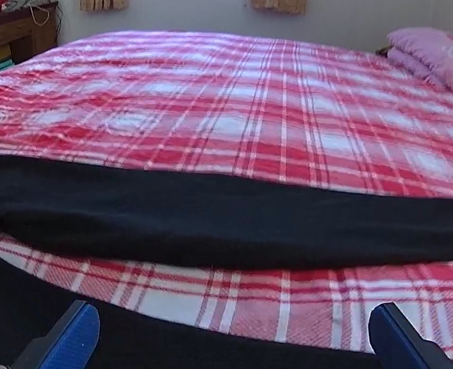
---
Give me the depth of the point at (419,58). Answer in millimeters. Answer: 1054
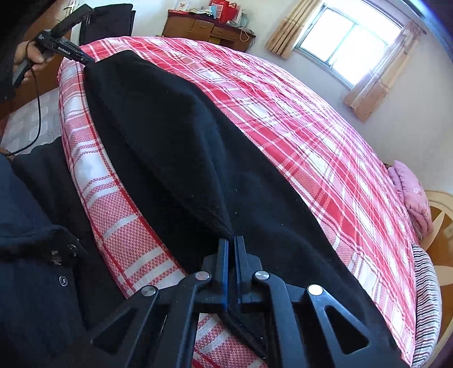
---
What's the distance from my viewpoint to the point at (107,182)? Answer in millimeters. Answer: 147
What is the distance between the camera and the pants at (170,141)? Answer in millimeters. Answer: 172
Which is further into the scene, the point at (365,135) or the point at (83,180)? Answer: point at (365,135)
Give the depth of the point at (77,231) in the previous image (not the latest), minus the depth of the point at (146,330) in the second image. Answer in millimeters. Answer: 224
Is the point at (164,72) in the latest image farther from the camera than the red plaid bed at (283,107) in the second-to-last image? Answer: no
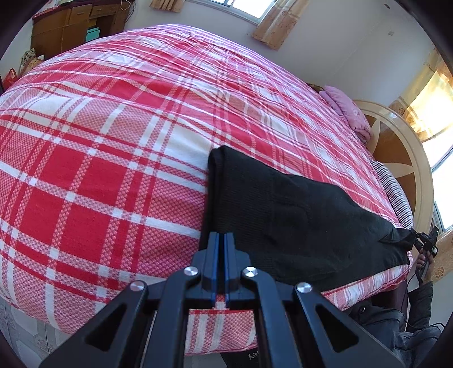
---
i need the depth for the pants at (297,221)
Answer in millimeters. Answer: 169
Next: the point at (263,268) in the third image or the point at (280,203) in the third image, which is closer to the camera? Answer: point at (263,268) in the third image
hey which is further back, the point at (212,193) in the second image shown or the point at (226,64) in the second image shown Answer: point at (226,64) in the second image shown
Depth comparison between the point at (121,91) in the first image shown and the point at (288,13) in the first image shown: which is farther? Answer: point at (288,13) in the first image shown
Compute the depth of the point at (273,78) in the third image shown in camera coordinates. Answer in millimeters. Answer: 595
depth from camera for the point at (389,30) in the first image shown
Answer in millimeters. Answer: 1902
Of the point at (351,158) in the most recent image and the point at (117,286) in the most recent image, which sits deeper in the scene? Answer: point at (351,158) in the most recent image
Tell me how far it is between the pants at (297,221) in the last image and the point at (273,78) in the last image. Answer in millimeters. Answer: 684
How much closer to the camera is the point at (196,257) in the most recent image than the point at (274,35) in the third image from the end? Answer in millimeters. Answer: 2012
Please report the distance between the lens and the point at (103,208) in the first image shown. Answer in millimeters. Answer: 308
